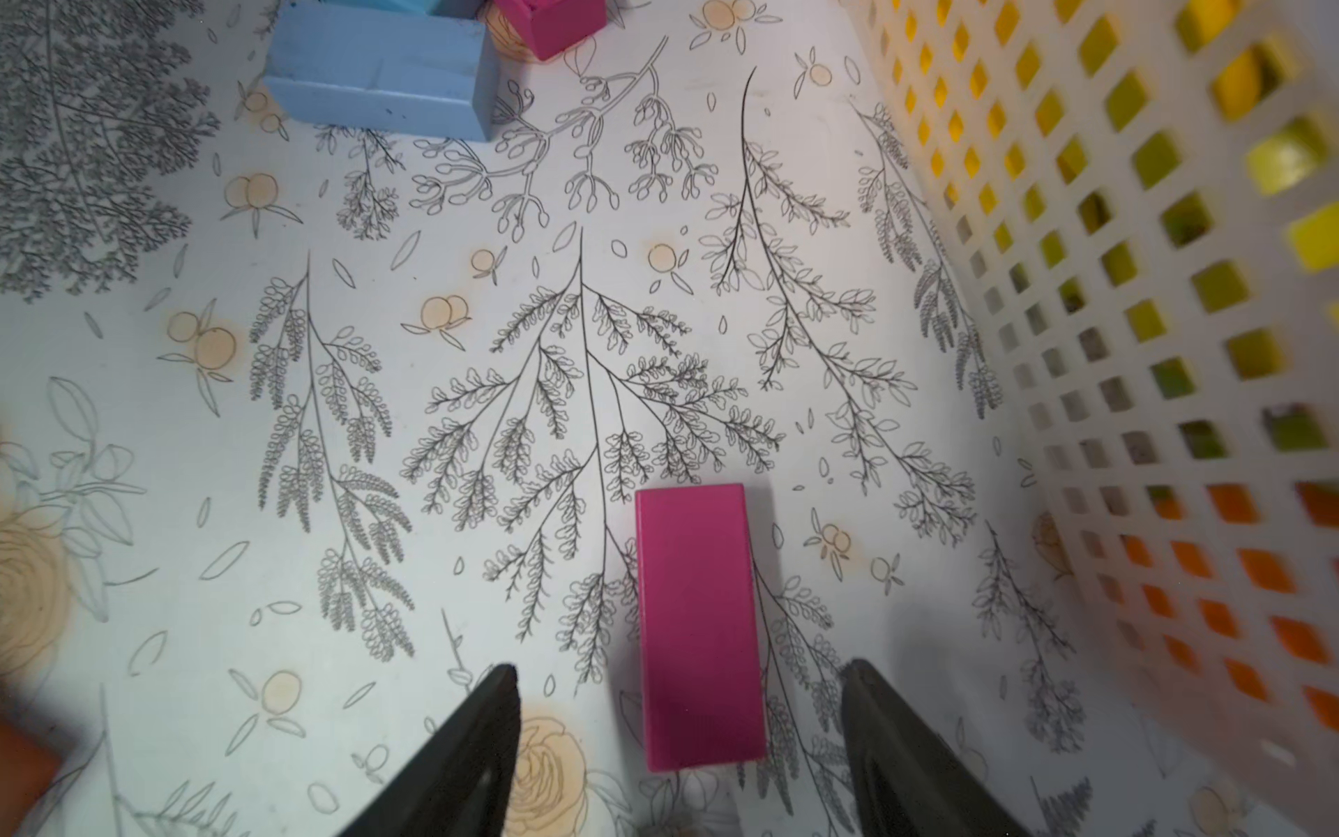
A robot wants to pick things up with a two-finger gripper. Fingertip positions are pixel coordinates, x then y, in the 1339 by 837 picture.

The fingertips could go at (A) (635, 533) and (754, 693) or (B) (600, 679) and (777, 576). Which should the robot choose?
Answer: B

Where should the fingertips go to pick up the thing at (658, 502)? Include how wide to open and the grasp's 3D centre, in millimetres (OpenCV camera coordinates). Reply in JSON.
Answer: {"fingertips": [[600, 618], [782, 604]], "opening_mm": 51, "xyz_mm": [5, 49, 129]}

